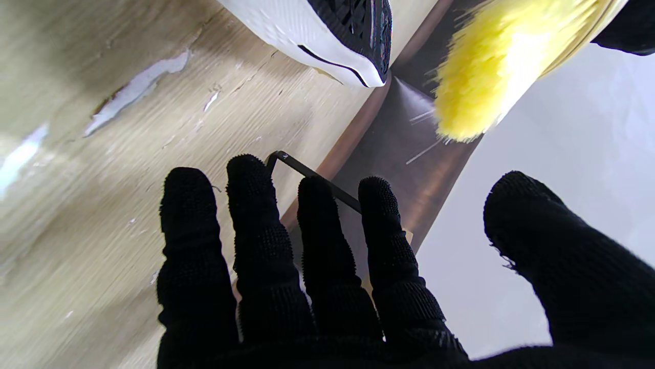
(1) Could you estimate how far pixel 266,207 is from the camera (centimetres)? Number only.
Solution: 9.5
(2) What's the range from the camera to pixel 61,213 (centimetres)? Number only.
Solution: 12.4
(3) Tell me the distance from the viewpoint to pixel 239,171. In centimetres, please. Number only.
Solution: 9.7
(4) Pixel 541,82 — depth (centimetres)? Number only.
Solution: 51.4
